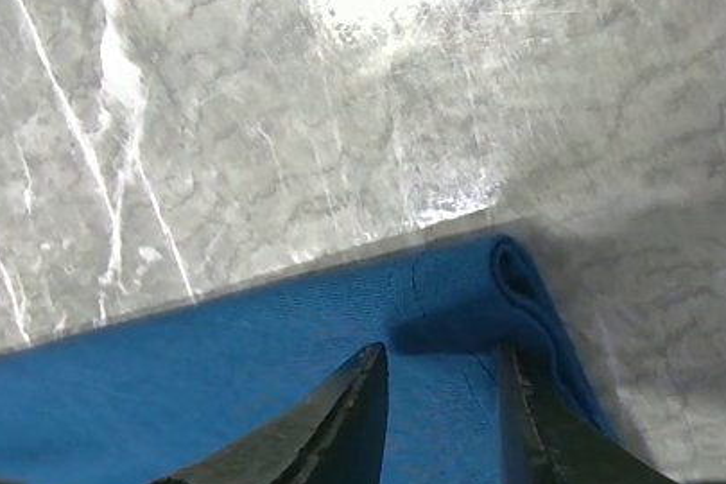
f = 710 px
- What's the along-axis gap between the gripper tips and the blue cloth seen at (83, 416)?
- The blue cloth seen at (83, 416): 4.8 cm.
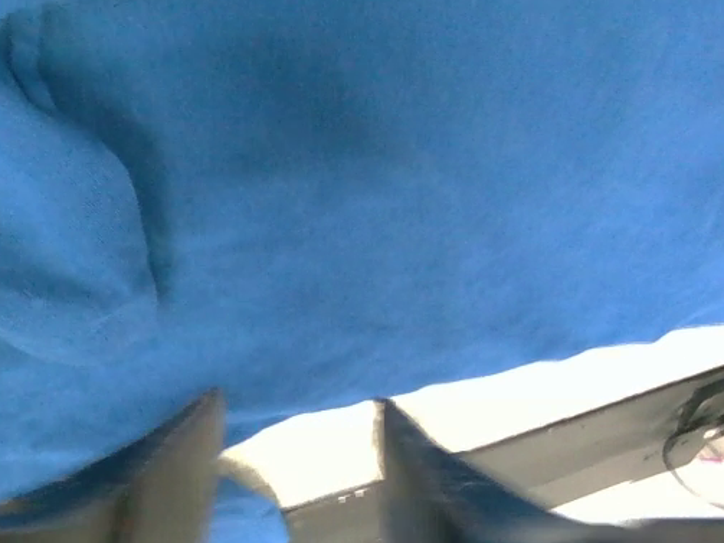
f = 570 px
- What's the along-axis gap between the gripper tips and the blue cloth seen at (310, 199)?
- The blue cloth seen at (310, 199): 7.8 cm.
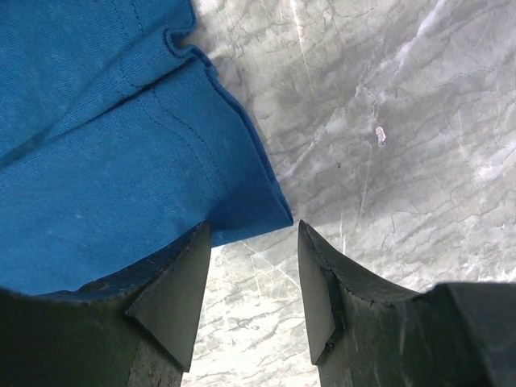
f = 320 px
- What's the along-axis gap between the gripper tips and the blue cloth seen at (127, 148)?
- The blue cloth seen at (127, 148): 1.7 cm.
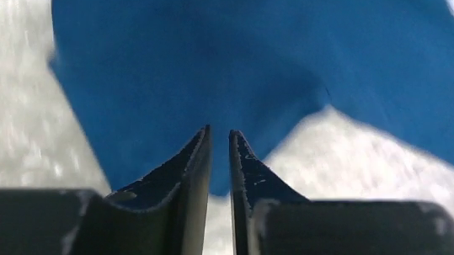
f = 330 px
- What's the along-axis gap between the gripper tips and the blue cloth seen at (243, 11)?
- The blue cloth seen at (243, 11): 7.5 cm.
